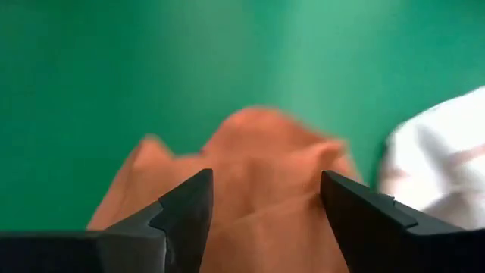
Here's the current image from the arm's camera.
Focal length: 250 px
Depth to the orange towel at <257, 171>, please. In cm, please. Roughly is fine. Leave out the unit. 11
